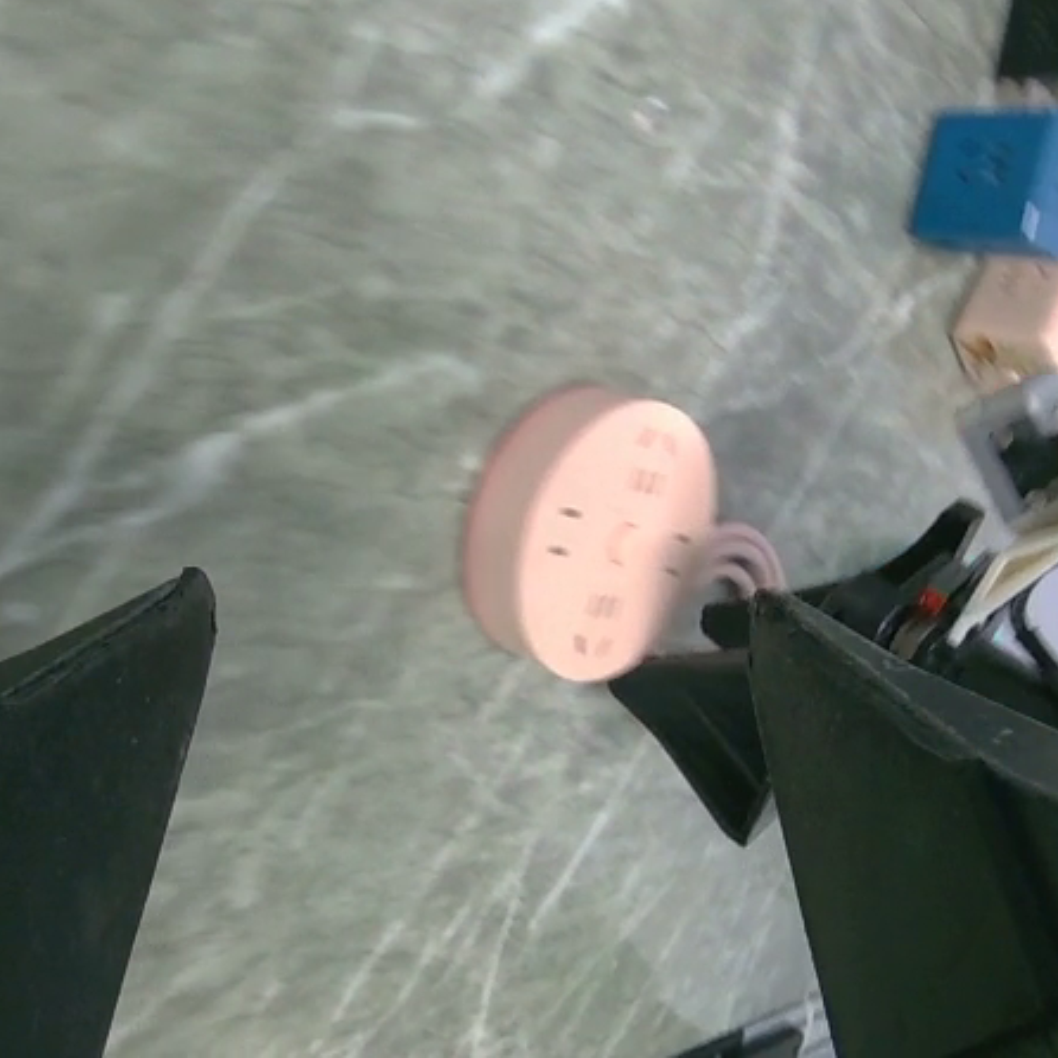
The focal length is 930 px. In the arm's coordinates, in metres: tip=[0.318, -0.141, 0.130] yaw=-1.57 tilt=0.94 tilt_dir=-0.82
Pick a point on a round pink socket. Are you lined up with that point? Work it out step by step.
Round pink socket: at (591, 518)
Going straight down, the gripper lands at: (161, 463)
Gap right in the picture ≈ 0.128 m
Gap up in the picture ≈ -0.036 m
Picture right, in the arm's axes = (cos(yaw), sin(yaw)) = (cos(-1.57), sin(-1.57)) = (0.001, -1.000)
Picture up, in the arm's axes = (-sin(yaw), cos(yaw)) = (1.000, 0.001)
Move = gap right × picture right + gap up × picture up = 0.128 × (0.001, -1.000) + (-0.036) × (1.000, 0.001) = (-0.036, -0.128) m
New position = tip + move = (0.318, -0.141) + (-0.036, -0.128) = (0.282, -0.269) m
Distance to move = √((-0.036)² + (-0.128)²) = 0.133 m
Lined up (within 0.02 m)? 0.133 ≥ 0.02, so no
